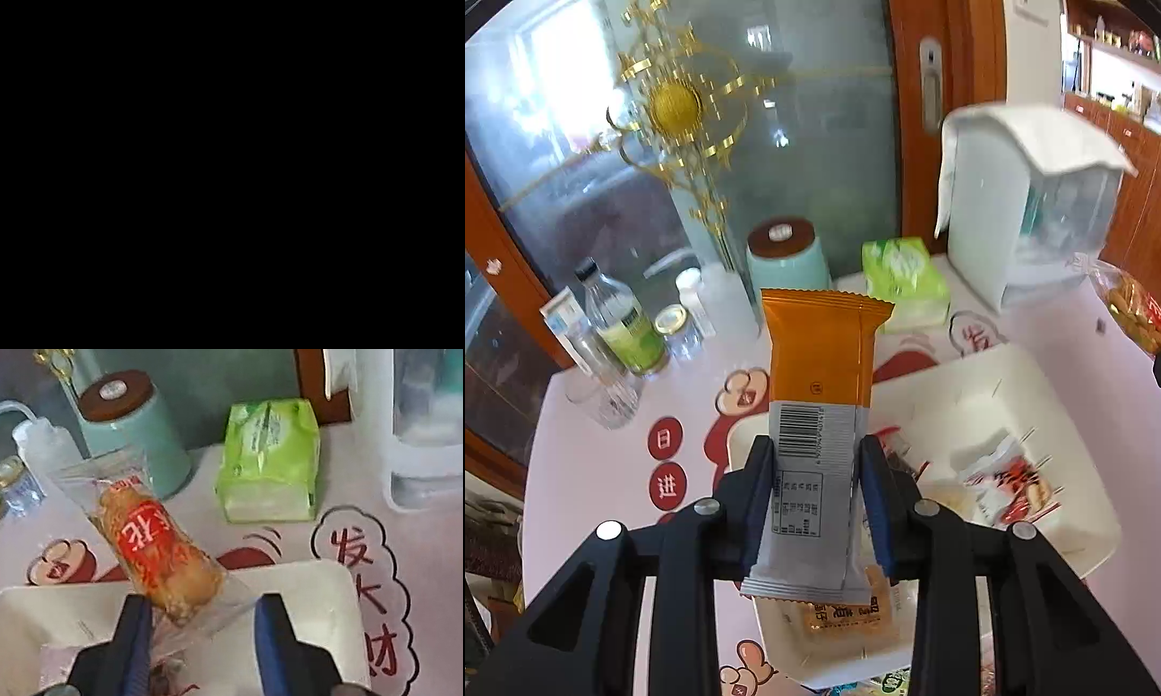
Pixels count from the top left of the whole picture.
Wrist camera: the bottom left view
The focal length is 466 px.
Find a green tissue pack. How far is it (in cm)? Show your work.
Location: (270, 461)
Edges: (221, 461), (320, 461)
Span in pixels = 320 - 221 = 99 px
Physical span ≈ 10.5 cm
Distance = focal length × physical span / span in pixels = 466 × 10.5 / 99 = 49.4 cm
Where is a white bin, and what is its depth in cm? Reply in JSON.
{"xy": [48, 610], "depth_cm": 41.0}
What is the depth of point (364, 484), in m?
0.502
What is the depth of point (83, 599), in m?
0.392
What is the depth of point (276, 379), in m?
0.595
